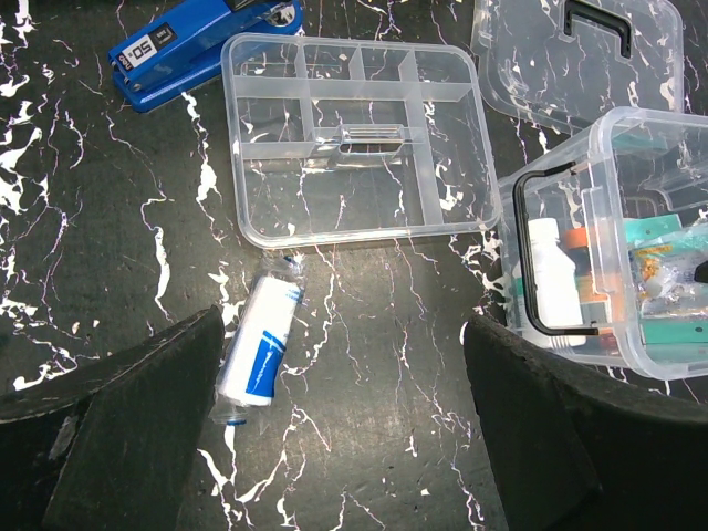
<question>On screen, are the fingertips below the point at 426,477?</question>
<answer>no</answer>
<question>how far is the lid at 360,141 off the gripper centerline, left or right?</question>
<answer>right: 0.010 meters</answer>
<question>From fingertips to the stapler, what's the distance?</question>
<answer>0.232 meters</answer>
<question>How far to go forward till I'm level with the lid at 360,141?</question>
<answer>0.195 meters</answer>
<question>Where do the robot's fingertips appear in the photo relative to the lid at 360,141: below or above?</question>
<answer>below</answer>
